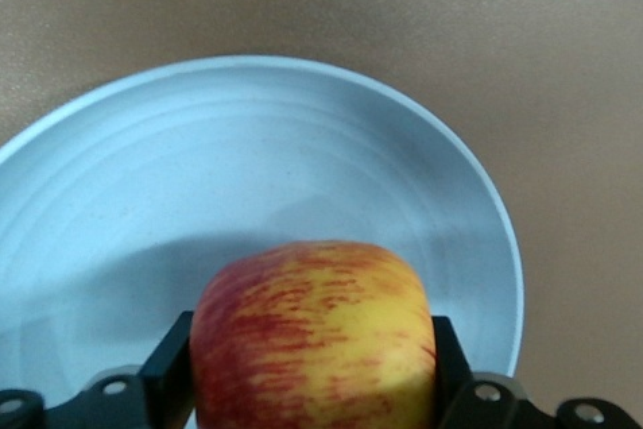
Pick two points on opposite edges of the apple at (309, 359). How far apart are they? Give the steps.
True size ≈ 5.6 cm
Edges: (192, 359), (436, 359)
Apparent size = 436 − 192 = 244 px
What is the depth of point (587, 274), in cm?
24.2
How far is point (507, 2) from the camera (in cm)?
19.9
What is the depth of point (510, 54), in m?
0.204
